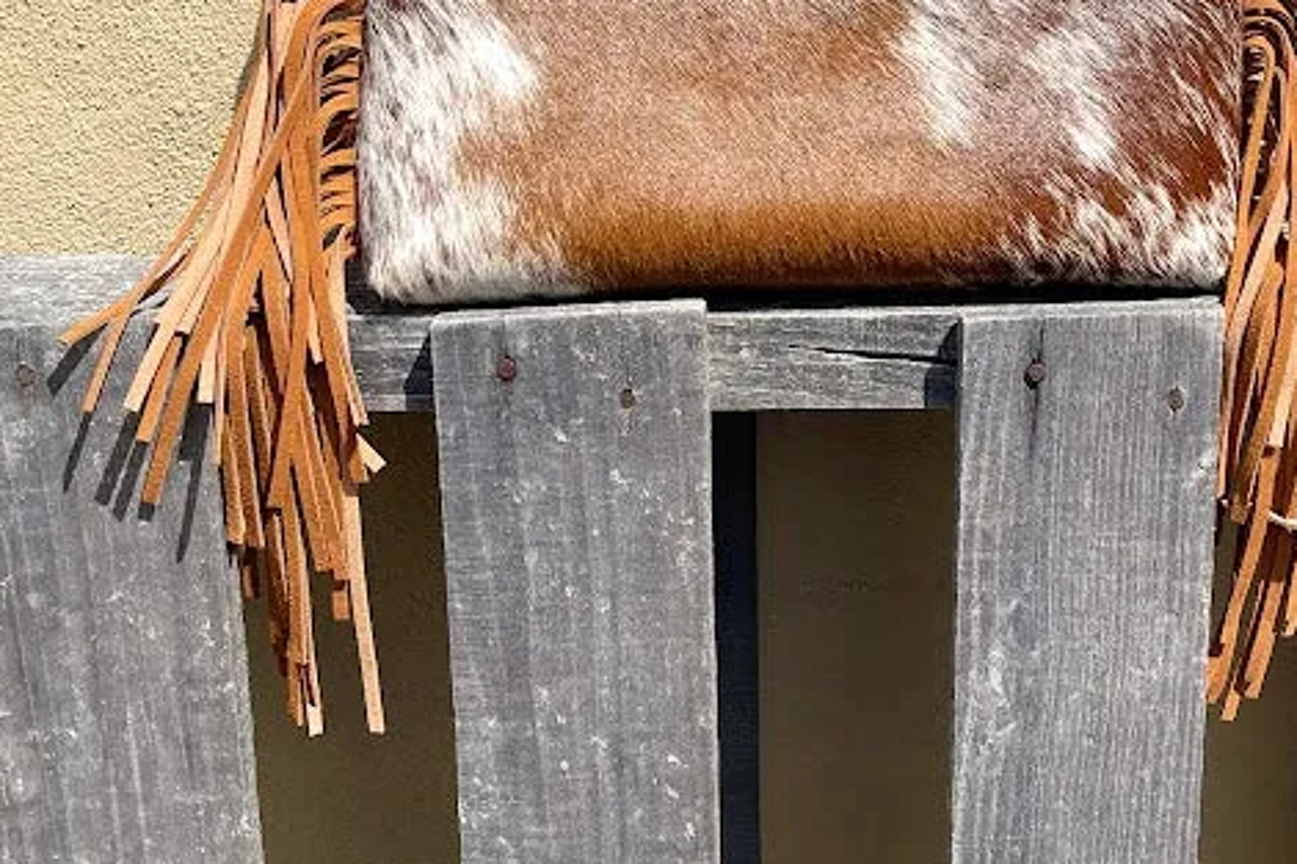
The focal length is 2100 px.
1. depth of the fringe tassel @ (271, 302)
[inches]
The depth is 25.4 inches.
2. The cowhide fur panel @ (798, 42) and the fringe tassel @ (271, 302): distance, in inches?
About 7.3 inches apart.
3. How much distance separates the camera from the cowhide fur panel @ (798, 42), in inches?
Depth: 26.8 inches.
